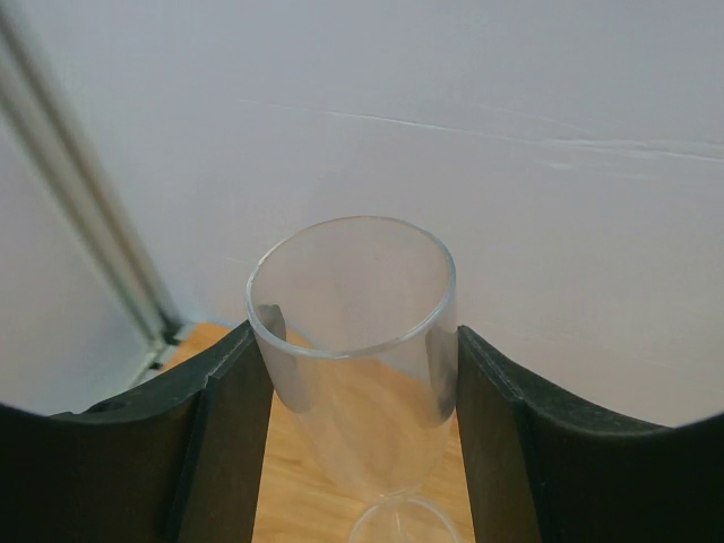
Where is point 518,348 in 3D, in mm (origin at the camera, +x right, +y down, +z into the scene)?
(106, 52, 313)

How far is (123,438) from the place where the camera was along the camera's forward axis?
52mm

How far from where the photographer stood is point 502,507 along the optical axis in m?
0.086

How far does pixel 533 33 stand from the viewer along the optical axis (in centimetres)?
18.1

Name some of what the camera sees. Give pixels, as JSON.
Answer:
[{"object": "clear wine glass", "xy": [345, 284]}]

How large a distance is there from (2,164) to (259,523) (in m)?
0.303

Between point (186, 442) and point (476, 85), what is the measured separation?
19.2cm

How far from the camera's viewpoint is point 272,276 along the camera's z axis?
13.1 cm

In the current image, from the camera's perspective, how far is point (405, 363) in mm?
105

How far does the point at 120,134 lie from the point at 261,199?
0.365 feet

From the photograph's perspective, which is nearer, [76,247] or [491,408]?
[491,408]

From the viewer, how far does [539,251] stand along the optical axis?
0.252 metres

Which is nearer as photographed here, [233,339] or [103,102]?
[233,339]

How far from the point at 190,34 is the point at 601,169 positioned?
22.3 centimetres

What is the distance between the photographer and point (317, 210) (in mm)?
290

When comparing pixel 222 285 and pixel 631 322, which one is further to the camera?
pixel 222 285

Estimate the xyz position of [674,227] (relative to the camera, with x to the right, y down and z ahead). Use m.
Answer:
(0.150, -0.023, 0.214)

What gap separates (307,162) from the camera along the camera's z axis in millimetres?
267
